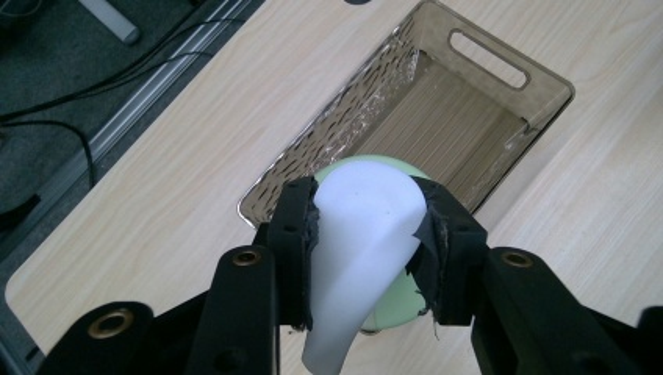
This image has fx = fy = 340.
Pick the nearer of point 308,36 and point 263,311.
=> point 263,311
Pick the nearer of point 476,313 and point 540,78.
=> point 476,313
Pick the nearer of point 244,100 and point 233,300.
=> point 233,300
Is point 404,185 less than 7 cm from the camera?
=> No.
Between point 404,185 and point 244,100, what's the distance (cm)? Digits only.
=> 33.7
